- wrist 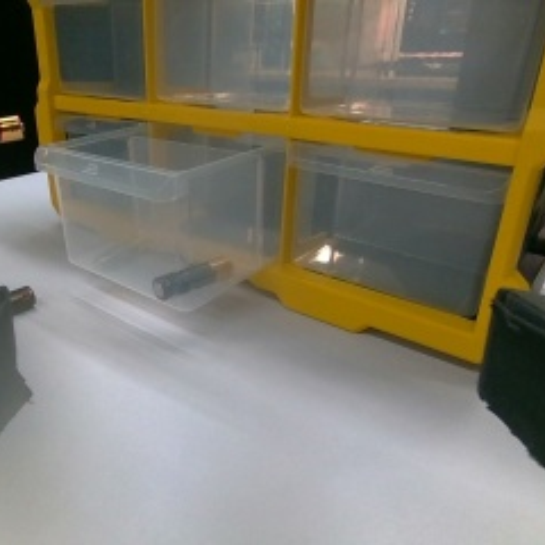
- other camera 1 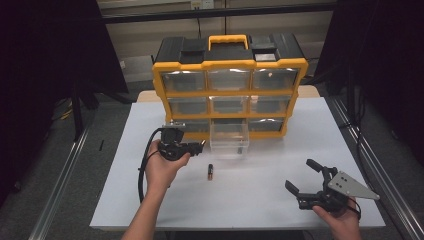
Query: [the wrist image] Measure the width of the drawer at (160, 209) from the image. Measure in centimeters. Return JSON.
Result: {"result_cm": 13.9}
